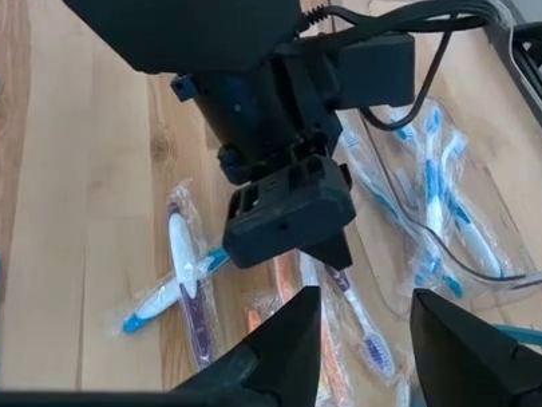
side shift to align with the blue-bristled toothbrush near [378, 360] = right by 0.9 in
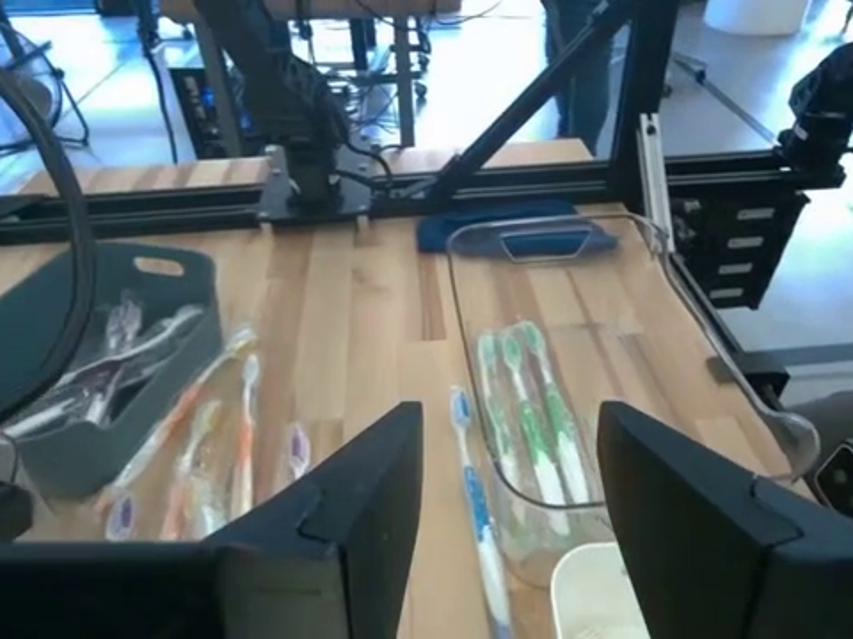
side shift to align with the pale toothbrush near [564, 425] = right by 2.4 in
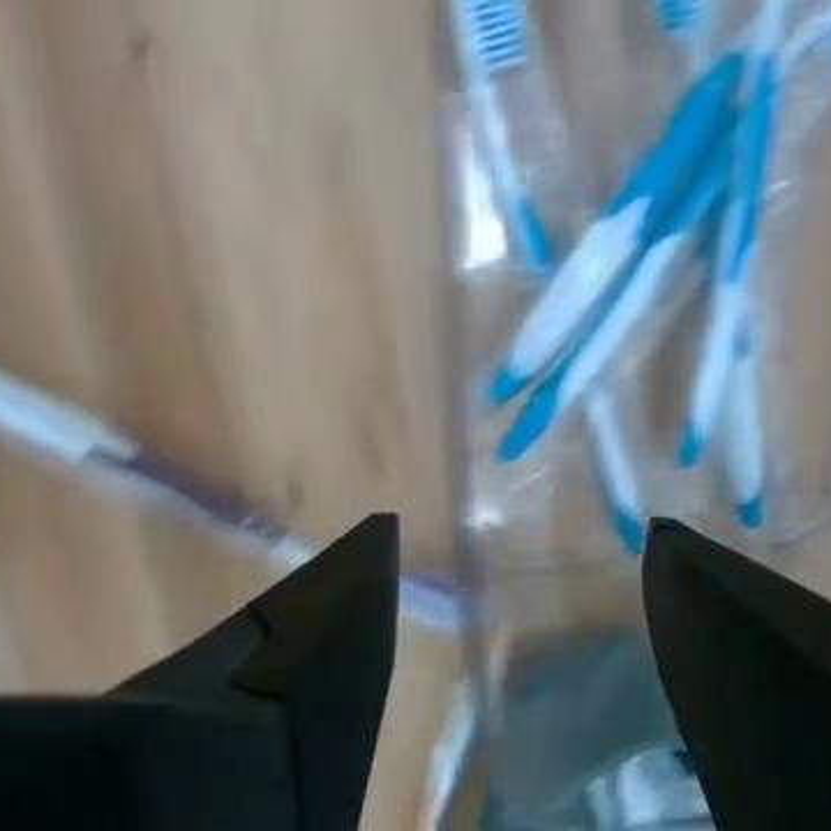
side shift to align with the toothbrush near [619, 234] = right by 1.5 in
